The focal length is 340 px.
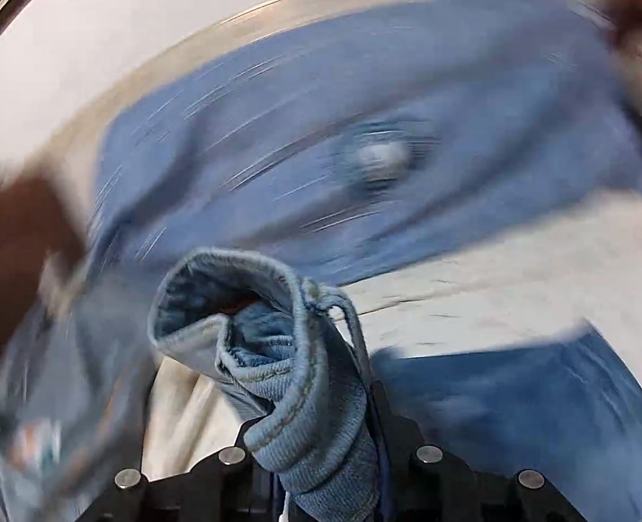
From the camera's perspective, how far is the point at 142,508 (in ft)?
0.179

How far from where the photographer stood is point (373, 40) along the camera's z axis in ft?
1.553

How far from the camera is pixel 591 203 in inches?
15.89

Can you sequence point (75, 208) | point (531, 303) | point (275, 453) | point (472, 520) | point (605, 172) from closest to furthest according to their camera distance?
point (472, 520) → point (275, 453) → point (531, 303) → point (605, 172) → point (75, 208)

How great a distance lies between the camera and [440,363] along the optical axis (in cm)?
28.3

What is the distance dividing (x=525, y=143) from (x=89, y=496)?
0.719 m

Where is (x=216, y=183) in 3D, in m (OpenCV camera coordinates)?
(-0.173, -0.132, 0.544)

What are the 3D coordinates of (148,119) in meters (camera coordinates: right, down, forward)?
(-0.318, -0.272, 0.542)

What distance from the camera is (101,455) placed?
0.260m

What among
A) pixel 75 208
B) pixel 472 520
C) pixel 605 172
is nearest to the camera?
pixel 472 520

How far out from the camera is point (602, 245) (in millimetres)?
329

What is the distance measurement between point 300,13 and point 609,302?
0.810 meters

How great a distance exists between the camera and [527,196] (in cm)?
43.8

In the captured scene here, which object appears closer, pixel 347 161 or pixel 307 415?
pixel 307 415

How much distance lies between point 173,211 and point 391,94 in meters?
0.409

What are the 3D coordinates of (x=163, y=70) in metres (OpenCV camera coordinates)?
(-0.397, -0.498, 0.710)

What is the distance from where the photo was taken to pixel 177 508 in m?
0.060

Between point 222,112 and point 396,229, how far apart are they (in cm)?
34.0

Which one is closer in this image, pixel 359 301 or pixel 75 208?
pixel 359 301

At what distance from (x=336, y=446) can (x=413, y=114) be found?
505 millimetres

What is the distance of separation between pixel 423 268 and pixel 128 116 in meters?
0.612

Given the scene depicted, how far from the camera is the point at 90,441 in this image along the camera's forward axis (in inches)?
10.39
